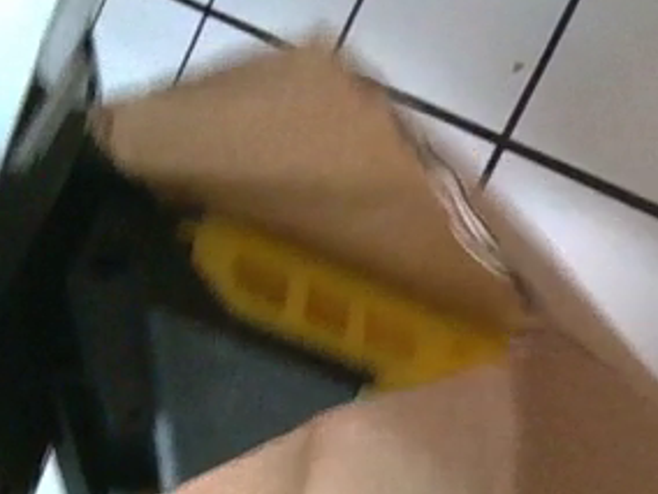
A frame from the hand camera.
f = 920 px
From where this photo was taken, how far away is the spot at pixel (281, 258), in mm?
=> About 144 millimeters.
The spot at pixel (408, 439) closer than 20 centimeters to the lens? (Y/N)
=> Y
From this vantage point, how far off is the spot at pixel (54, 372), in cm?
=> I'd estimate 15.1 centimeters.
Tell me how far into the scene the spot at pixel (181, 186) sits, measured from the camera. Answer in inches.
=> Estimated at 5.8 inches.
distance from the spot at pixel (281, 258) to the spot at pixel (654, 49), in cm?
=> 16.7 centimeters or so.
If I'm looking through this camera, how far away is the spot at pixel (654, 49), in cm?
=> Its depth is about 26.4 centimeters.
